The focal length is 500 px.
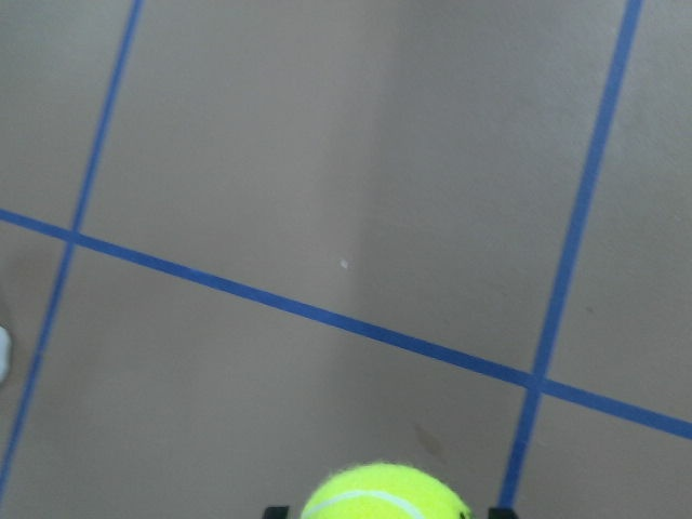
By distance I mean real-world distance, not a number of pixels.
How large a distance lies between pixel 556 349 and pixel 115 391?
0.34 meters

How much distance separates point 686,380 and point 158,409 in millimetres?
380

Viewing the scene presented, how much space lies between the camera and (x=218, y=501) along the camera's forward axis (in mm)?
382

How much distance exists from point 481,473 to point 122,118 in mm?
408

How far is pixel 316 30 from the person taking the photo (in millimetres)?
403

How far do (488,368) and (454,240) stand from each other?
9.2 cm

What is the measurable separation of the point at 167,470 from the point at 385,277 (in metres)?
0.23

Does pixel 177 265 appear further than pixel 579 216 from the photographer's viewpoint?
Yes

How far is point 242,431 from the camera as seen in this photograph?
0.38m

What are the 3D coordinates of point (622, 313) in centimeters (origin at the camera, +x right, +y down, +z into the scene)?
(18.2, 3.6, 32.8)

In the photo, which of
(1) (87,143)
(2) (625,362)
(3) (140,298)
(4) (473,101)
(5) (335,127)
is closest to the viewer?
(2) (625,362)

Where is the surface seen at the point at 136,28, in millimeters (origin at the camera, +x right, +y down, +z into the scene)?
(-188, -205, 446)

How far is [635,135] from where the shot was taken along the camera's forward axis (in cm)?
33.8

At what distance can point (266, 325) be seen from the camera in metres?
0.39

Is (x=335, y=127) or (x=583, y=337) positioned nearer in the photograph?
(x=583, y=337)

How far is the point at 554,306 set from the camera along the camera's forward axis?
0.34 meters

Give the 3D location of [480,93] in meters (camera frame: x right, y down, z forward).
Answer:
(0.099, -0.121, 0.366)

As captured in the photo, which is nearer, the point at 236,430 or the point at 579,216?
the point at 579,216

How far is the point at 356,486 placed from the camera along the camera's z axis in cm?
13.7

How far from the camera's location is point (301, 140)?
0.40 meters

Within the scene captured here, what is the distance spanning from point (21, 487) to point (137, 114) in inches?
13.30

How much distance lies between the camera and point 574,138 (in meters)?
0.35

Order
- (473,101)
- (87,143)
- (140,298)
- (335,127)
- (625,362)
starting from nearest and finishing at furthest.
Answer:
(625,362)
(473,101)
(335,127)
(140,298)
(87,143)
